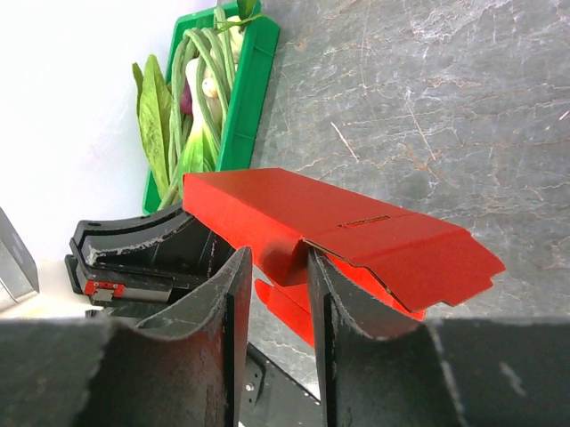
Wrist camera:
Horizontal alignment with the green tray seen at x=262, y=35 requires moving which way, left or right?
Left
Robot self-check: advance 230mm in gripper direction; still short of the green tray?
Yes
